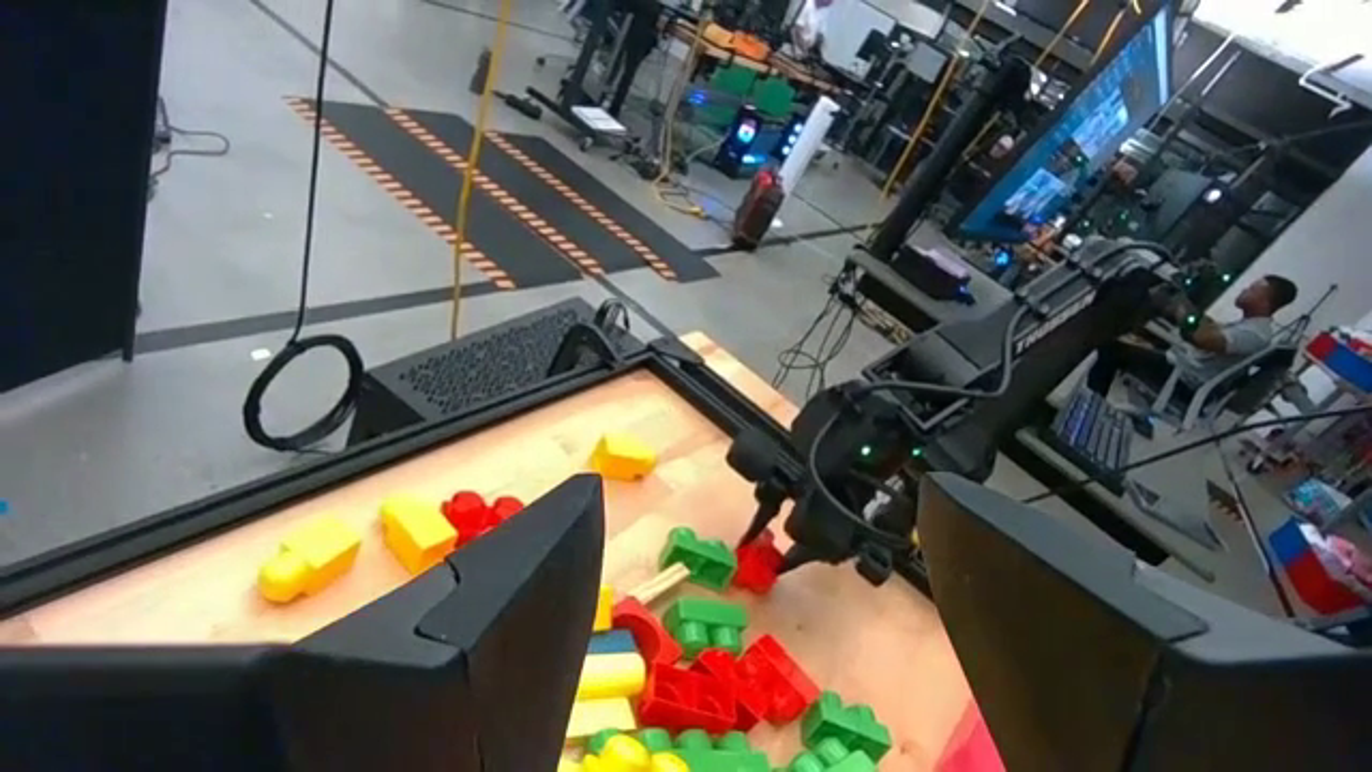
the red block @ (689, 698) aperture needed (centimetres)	3.8
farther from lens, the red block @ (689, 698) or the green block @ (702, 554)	green block
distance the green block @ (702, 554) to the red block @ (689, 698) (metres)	0.145
